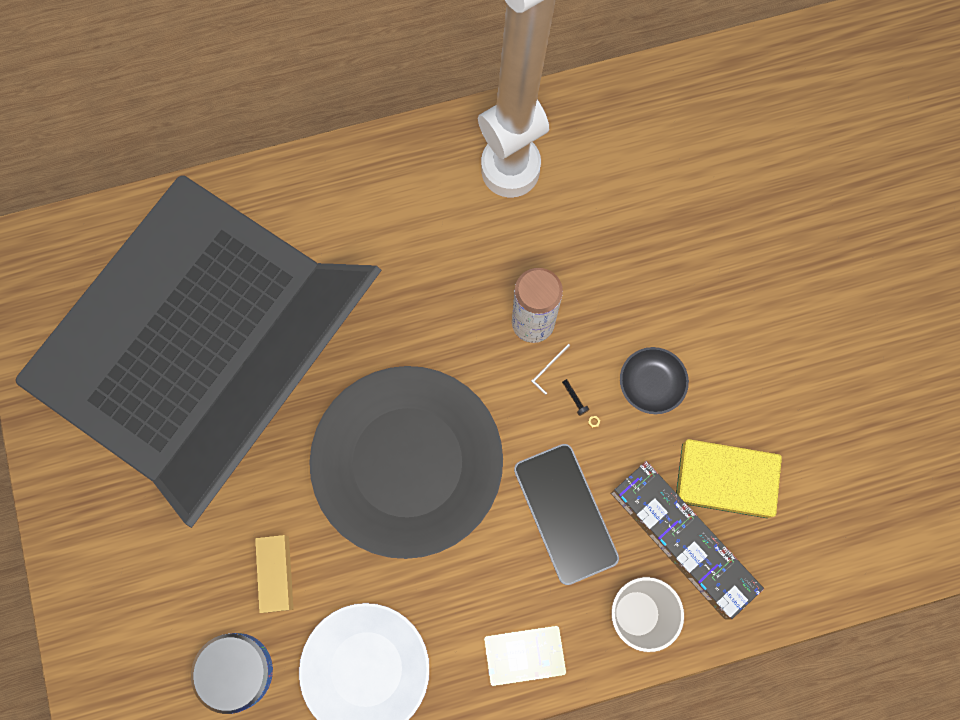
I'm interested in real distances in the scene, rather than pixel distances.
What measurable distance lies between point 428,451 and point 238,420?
23.2 centimetres

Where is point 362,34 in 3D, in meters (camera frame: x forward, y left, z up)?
(2.373, 0.281, 0.778)

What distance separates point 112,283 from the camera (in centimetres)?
122.5

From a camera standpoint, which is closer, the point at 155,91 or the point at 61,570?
the point at 61,570

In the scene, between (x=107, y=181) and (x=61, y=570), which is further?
(x=107, y=181)

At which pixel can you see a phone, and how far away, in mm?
[566, 514], 1159 mm

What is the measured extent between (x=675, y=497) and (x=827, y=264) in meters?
0.36

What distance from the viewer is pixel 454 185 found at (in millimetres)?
1267

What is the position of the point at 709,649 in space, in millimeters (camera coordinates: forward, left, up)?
(1130, -261, -329)

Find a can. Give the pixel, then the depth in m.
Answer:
(231, 673), 1.092 m

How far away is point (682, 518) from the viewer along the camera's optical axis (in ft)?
3.70

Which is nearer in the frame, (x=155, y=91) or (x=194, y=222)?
(x=194, y=222)

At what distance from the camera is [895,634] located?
2.04 metres

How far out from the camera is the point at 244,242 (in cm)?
123.7

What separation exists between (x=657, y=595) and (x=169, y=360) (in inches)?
25.13

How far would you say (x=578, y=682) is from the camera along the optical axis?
1.12 m

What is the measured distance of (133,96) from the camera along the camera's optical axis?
7.665 ft

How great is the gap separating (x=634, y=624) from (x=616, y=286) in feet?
1.33

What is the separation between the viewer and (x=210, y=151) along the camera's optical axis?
7.552 ft
